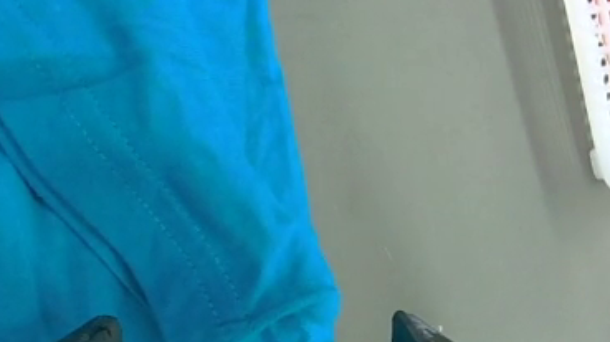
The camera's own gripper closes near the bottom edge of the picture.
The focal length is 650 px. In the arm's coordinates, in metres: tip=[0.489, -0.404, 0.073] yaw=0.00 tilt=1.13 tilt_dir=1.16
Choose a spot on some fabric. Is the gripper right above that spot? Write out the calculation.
Fabric: pixel (0, 113)
Where the gripper would land: (220, 329)
Offset right in the image ~ -0.051 m
Offset up in the image ~ 0.049 m
Image right, in the arm's axes = (cos(yaw), sin(yaw)) = (cos(0.00), sin(0.00)) = (1.000, 0.000)
Image up, in the arm's axes = (-sin(yaw), cos(yaw)) = (0.000, 1.000)
Move = offset right * image right + offset up * image up = -0.051 * (1.000, 0.000) + 0.049 * (0.000, 1.000) = (-0.051, 0.049) m
New position = tip + move = (0.489, -0.404) + (-0.051, 0.049) = (0.438, -0.355) m
Length of the move = sqrt((-0.051)**2 + 0.049**2) = 0.071 m
Lined up (within 0.02 m)? 0.071 >= 0.02, so no
